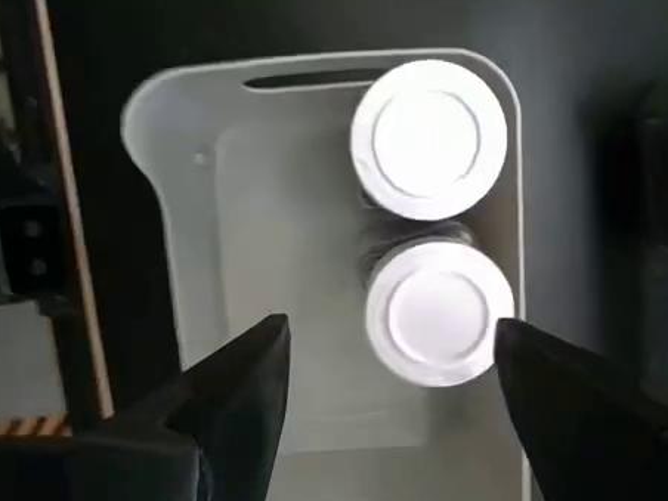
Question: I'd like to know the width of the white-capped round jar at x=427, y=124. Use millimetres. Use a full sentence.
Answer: A grasp on the white-capped round jar at x=427, y=124 requires a jaw opening of about 47mm.

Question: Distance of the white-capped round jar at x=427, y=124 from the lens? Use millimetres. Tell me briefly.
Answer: The depth at the white-capped round jar at x=427, y=124 is 141mm.

